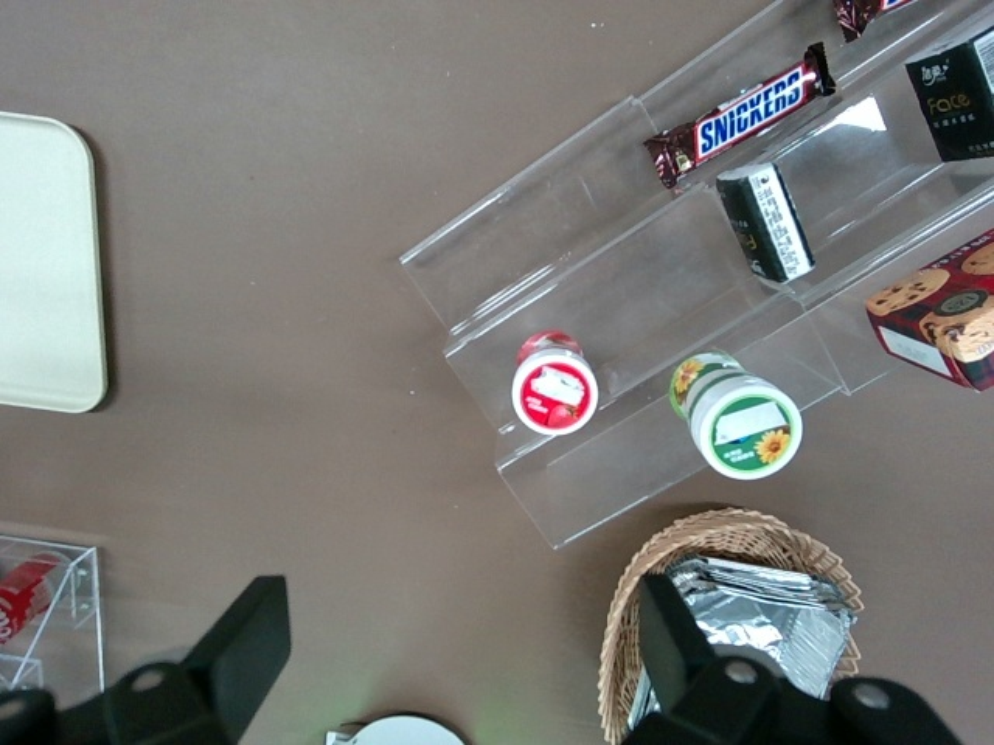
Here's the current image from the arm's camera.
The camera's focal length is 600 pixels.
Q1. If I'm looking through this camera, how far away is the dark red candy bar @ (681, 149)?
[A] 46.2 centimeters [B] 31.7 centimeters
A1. A

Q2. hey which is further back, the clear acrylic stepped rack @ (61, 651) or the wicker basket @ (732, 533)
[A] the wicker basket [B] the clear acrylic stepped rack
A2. B

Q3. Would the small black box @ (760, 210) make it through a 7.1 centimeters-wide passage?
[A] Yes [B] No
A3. A

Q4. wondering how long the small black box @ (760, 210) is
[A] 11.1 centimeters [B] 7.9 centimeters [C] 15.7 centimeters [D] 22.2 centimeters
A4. B

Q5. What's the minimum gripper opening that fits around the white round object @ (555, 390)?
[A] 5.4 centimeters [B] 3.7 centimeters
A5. A

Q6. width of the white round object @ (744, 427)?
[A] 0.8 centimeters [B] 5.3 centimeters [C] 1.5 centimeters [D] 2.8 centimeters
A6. B

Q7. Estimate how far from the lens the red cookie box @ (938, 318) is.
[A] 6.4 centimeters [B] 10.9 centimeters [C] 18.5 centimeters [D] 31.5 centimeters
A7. D

